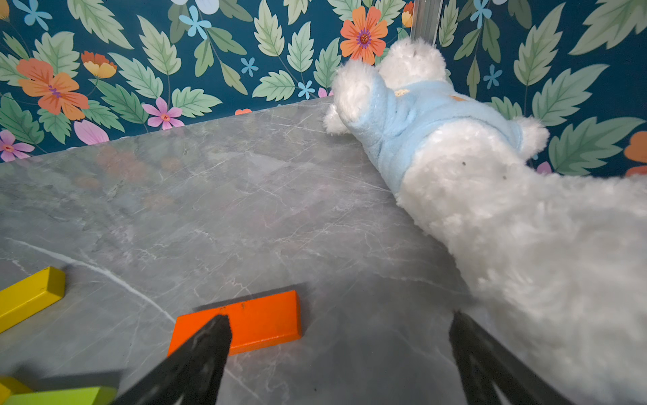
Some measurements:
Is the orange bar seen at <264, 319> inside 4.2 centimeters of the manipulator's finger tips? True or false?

False

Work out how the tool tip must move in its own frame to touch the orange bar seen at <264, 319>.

Left: 5.0 centimeters, down: 5.9 centimeters and forward: 4.7 centimeters

